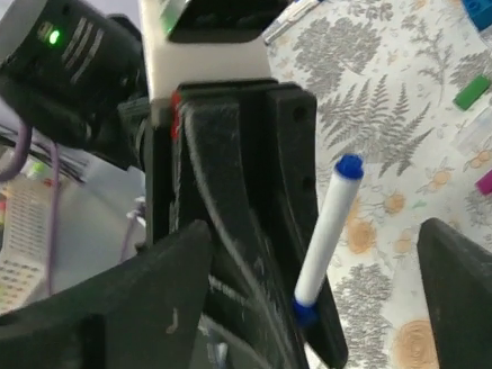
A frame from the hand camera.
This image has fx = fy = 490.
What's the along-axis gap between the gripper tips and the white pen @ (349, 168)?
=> About 0.7 inches.
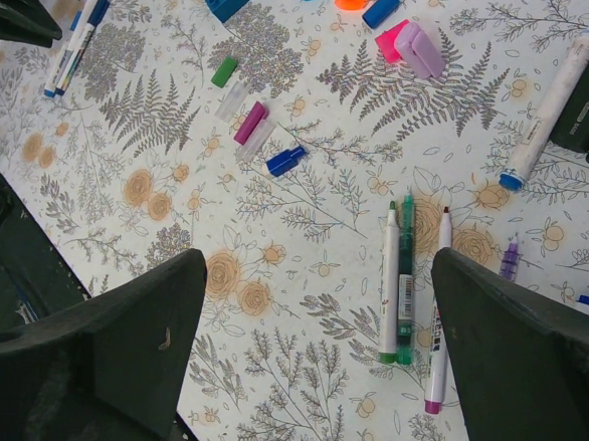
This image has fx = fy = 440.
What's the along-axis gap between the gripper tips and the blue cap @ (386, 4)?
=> About 11.0 inches.
